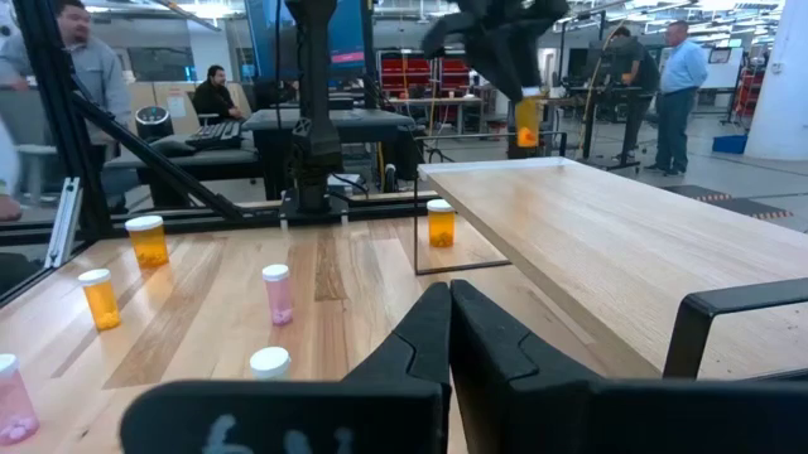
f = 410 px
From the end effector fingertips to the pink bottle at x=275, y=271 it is 13.7in.
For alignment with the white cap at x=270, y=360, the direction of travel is left.
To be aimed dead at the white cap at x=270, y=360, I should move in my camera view down.
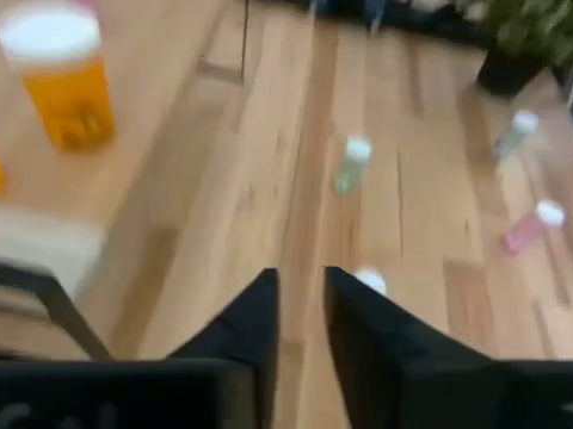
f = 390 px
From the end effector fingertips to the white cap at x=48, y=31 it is 7.0in.
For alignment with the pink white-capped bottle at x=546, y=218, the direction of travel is right.
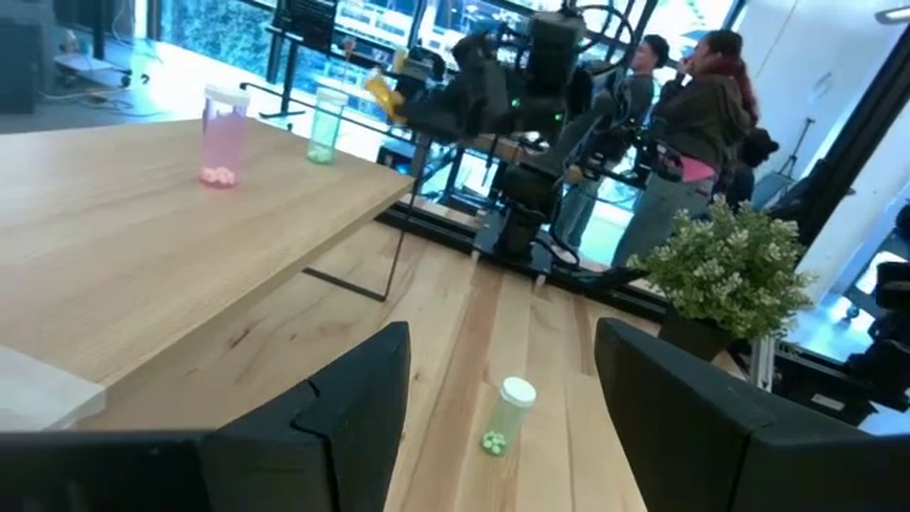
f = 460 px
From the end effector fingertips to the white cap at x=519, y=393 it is 10.2in.
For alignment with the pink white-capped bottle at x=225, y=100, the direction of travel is left.
